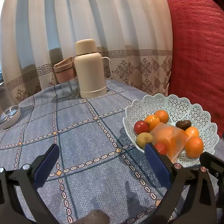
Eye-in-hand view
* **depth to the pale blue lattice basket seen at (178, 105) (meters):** 0.26
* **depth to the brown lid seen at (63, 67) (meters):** 0.36
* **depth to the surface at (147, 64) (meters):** 0.72
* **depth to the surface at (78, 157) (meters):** 0.19
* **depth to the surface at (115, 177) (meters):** 0.15
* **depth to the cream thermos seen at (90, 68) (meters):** 0.38
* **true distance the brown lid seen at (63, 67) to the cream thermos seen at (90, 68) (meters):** 0.11
